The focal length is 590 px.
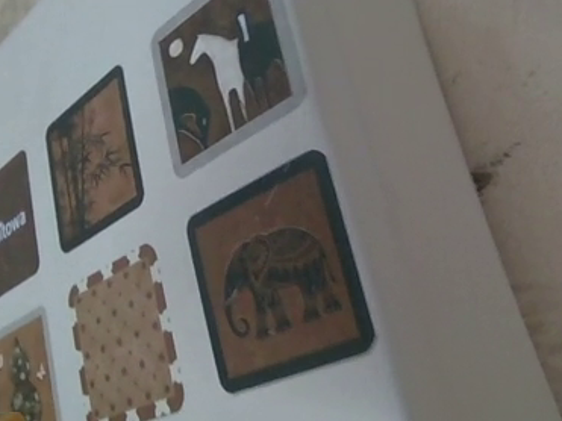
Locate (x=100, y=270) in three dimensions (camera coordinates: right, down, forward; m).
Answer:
(-0.045, 0.015, 0.153)

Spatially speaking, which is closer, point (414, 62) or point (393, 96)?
point (393, 96)

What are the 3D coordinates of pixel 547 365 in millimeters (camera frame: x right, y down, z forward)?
(74, 43, 158)

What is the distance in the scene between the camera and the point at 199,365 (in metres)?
0.126

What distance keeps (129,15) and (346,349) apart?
101 millimetres

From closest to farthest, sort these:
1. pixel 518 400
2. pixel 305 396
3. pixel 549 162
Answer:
1. pixel 305 396
2. pixel 518 400
3. pixel 549 162

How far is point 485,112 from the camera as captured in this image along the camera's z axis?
0.176 meters

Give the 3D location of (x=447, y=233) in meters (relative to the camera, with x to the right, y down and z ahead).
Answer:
(0.039, 0.006, 0.137)

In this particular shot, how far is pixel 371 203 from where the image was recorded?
113 mm

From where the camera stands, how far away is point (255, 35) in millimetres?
123

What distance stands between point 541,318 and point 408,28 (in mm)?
93

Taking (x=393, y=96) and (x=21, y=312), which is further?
(x=21, y=312)

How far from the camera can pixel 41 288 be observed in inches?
6.73

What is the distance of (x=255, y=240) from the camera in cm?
11.8

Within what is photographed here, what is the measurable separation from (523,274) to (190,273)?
9.5 cm

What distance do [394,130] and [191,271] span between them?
0.182ft

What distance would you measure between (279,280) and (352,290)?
0.016 m

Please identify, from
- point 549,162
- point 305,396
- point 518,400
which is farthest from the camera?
point 549,162

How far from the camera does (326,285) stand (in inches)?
4.21

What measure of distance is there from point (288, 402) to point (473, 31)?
0.130 meters

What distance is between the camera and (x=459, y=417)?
0.352ft

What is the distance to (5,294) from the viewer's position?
18.4 cm

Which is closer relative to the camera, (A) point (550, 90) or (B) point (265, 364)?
(B) point (265, 364)
